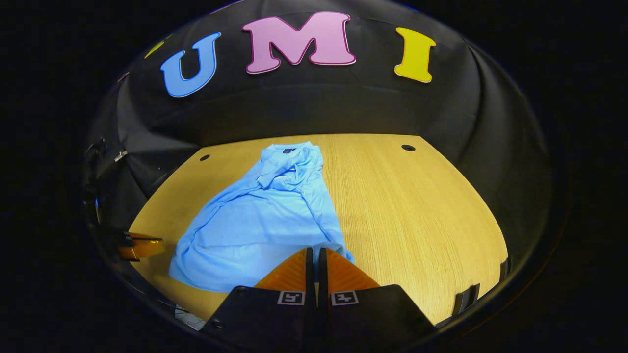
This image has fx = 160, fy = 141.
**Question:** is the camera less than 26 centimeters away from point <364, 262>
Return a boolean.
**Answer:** True

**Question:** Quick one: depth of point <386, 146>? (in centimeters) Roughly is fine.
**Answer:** 50 centimeters

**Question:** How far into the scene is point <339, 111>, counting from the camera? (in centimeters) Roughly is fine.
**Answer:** 54 centimeters

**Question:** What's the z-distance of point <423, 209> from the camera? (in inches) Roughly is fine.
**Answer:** 10 inches

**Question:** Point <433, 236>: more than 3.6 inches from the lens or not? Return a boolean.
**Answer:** True

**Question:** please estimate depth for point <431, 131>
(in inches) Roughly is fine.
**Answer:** 21 inches

